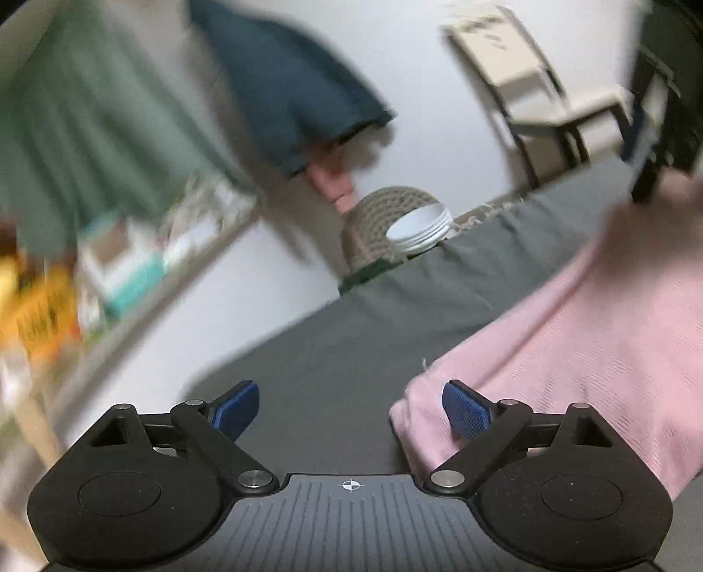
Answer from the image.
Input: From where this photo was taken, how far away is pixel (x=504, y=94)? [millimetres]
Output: 1127 mm
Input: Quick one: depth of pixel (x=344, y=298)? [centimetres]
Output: 44.7 cm
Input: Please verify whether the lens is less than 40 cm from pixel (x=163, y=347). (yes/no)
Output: no
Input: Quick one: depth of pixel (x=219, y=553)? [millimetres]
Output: 38 mm
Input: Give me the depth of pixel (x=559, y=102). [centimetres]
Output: 101.7 cm
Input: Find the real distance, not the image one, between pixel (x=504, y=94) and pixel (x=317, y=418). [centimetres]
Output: 153.8 cm
